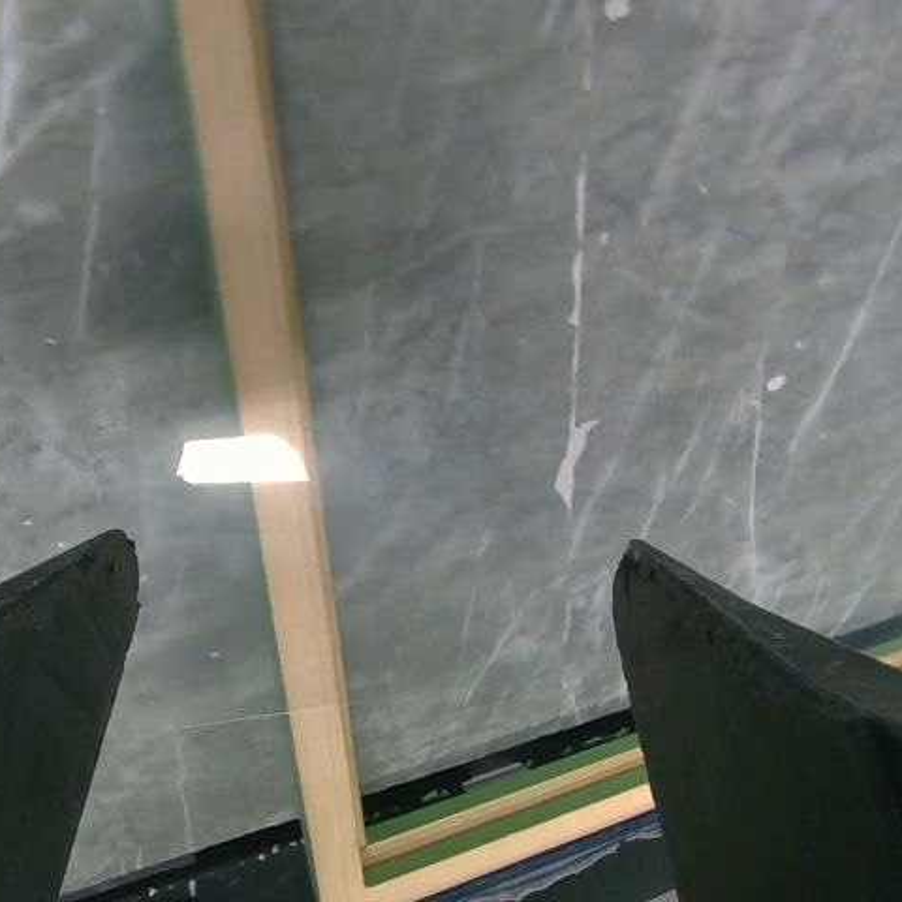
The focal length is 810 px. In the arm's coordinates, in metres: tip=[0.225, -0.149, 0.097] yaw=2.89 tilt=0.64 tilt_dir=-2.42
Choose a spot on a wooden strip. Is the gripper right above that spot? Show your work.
Wooden strip: at (230, 177)
Spot straight below the gripper: (283, 434)
Error right in the image ≈ -0.010 m
Error up in the image ≈ 0.063 m
Image right, in the arm's axes = (cos(yaw), sin(yaw)) = (cos(2.89), sin(2.89)) = (-0.969, 0.249)
Image up, in the arm's axes = (-sin(yaw), cos(yaw)) = (-0.249, -0.969)
Move = error right × image right + error up × image up = -0.010 × (-0.969, 0.249) + 0.063 × (-0.249, -0.969) = (-0.006, -0.064) m
New position = tip + move = (0.225, -0.149) + (-0.006, -0.064) = (0.219, -0.213) m
Distance to move = √((-0.006)² + (-0.064)²) = 0.064 m
Lined up (within 0.02 m)? 0.064 ≥ 0.02, so no
